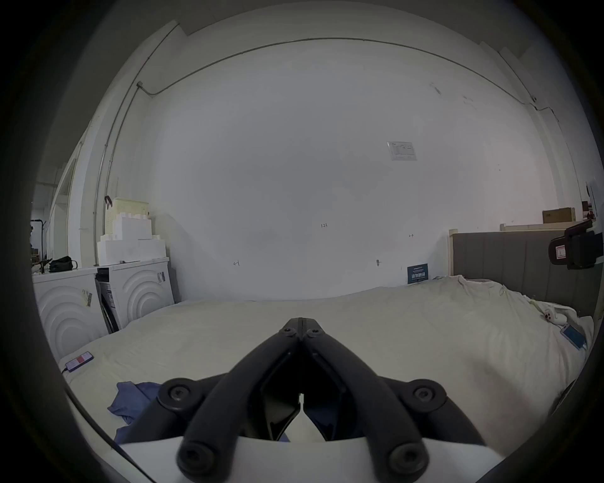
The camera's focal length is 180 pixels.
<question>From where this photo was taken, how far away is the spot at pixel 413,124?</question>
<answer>42.5 inches</answer>
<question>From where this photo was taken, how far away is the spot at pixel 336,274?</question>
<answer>45.6 inches</answer>
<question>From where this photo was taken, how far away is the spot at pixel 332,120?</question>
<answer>45.1 inches</answer>
